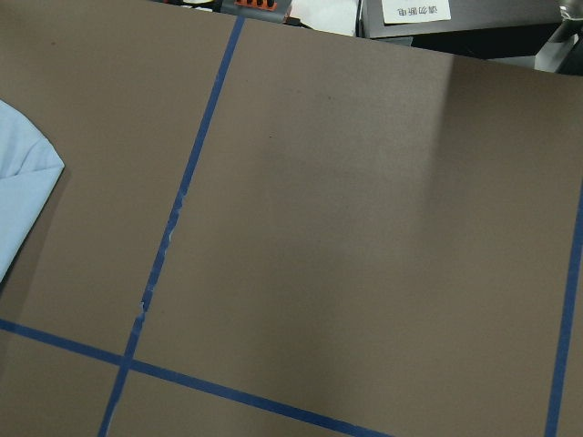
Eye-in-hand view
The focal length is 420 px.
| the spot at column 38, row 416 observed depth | 0.42 meters. |
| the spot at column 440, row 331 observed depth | 0.41 meters. |
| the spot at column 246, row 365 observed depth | 0.41 meters. |
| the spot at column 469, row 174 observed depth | 0.43 meters. |
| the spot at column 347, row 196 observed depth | 0.44 meters. |
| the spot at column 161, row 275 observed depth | 0.44 meters. |
